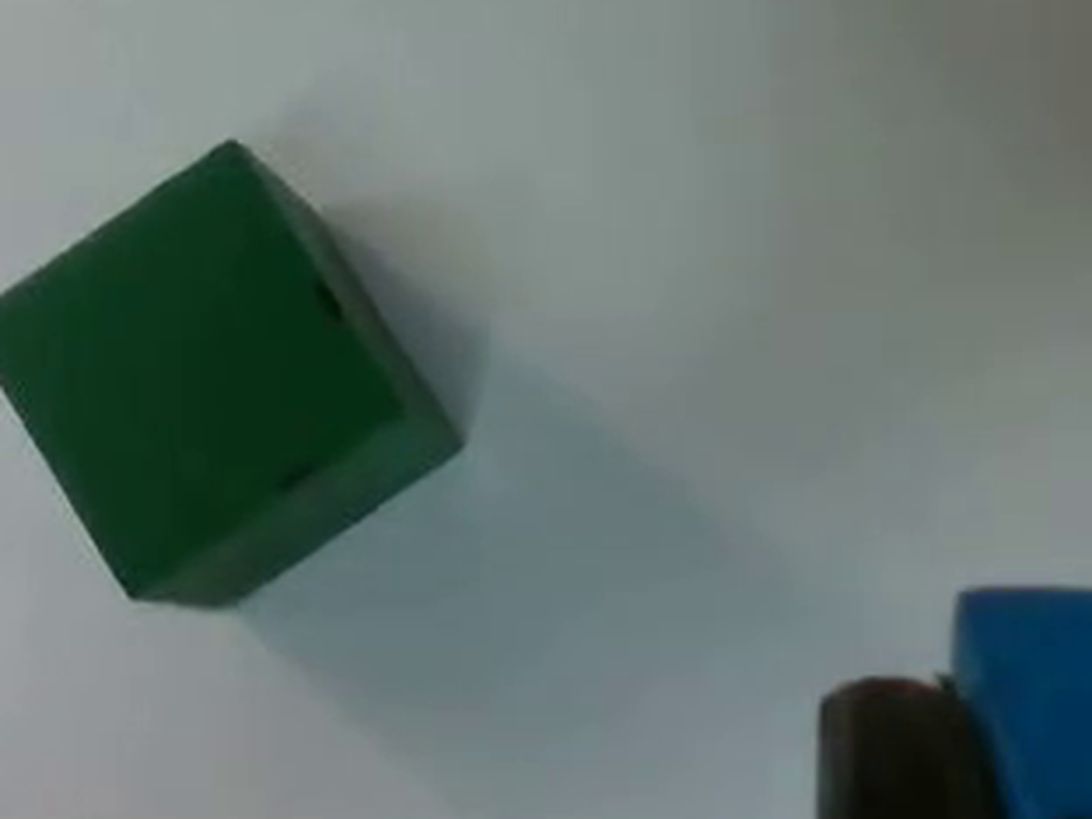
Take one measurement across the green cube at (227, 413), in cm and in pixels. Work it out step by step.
Real size ≈ 6.1 cm
Endpoints: (105, 227), (314, 546)
Size in pixels = √((314 - 105)² + (546 - 227)²) = 381 px
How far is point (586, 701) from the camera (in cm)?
34.0
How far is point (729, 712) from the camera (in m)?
0.34
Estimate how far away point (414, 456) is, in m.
0.33
